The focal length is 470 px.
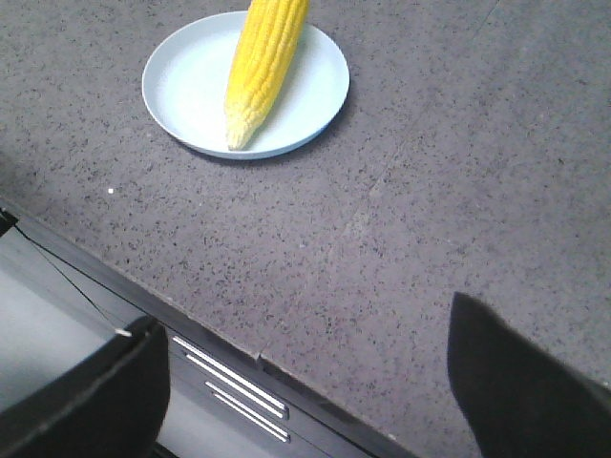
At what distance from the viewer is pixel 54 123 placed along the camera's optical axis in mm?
412

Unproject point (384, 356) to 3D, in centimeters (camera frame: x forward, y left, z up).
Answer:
(31.0, -5.4, -9.1)

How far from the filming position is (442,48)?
47.3 cm

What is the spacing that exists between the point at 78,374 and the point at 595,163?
1.412 ft

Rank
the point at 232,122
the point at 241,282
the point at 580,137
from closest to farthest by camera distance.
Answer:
the point at 241,282 < the point at 232,122 < the point at 580,137

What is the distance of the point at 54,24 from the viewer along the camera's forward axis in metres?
0.484

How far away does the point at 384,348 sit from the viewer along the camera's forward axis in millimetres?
313

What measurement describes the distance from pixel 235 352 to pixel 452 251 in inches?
6.87

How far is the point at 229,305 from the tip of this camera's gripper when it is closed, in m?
0.219

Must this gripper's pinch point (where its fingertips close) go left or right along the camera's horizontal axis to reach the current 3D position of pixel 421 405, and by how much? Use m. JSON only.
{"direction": "right", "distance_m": 0.071}

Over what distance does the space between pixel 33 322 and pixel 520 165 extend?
3.604 feet

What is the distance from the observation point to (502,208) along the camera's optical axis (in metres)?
0.373

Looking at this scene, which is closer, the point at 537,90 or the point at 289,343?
the point at 289,343

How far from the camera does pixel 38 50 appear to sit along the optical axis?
0.462m

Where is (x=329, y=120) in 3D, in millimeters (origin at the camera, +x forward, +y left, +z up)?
(394, -23, 82)

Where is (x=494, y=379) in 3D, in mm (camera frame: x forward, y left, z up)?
(94, -38, -32)

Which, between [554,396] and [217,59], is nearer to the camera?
[554,396]

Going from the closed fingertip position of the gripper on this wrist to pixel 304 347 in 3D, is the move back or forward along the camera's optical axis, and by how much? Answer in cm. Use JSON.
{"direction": "forward", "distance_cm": 19.6}

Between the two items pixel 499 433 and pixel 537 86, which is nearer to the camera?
pixel 499 433

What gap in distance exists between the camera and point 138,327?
104mm

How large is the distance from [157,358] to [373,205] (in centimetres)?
28.4

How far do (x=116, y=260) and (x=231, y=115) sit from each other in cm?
14.4

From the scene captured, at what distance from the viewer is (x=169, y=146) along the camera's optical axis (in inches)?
15.81

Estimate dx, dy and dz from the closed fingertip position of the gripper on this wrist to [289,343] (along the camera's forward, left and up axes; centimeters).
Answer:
(19.7, 1.2, -5.1)

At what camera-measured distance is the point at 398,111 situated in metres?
0.427

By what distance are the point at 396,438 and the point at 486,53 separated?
1.216ft

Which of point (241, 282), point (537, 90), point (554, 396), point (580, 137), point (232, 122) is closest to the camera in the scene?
point (554, 396)
